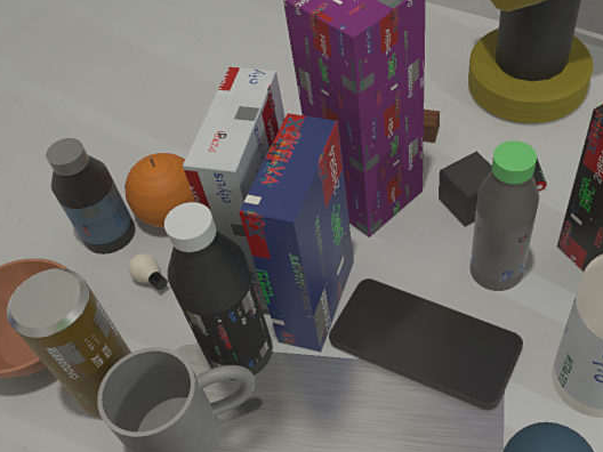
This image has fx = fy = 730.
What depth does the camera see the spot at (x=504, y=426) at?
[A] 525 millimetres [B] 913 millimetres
[A]

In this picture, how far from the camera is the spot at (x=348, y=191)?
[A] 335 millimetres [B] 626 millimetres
[B]

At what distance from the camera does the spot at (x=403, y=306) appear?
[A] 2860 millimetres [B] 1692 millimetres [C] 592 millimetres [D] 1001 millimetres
[C]

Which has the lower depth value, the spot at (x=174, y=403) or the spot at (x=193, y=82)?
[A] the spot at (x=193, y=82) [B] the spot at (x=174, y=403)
[B]

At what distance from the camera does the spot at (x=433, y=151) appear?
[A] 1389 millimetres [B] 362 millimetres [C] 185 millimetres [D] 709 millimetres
[D]

